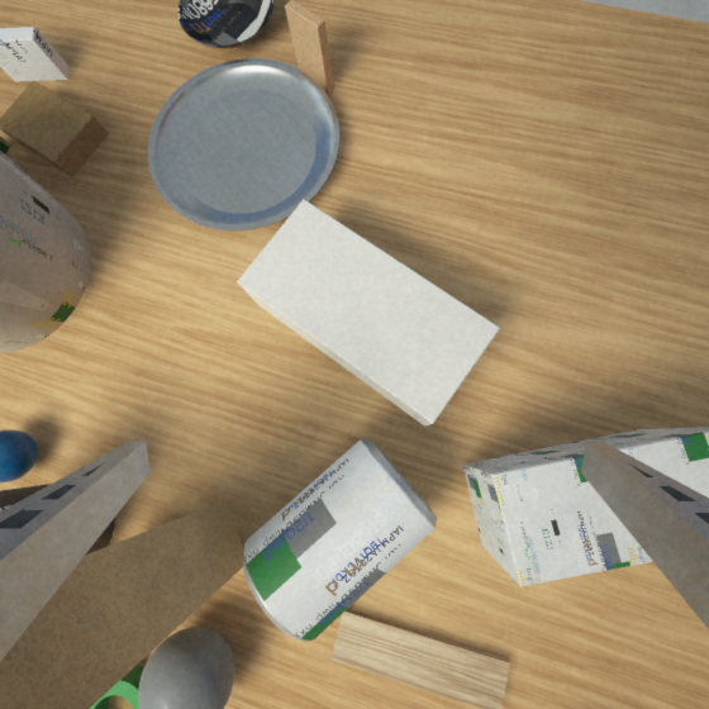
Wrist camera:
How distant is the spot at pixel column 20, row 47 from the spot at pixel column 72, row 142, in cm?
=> Approximately 10.3 cm.
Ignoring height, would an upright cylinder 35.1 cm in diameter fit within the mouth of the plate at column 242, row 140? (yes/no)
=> No.
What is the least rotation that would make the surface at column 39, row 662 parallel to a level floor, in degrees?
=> Approximately 90°.
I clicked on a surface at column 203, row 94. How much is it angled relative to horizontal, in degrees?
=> Approximately 23°.
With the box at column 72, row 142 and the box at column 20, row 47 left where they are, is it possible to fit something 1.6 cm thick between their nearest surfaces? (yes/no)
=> Yes.
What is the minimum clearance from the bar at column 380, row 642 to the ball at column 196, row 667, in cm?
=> Approximately 6.5 cm.
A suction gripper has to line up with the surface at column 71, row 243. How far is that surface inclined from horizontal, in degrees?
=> Approximately 84°.
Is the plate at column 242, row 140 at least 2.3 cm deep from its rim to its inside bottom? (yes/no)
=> No.
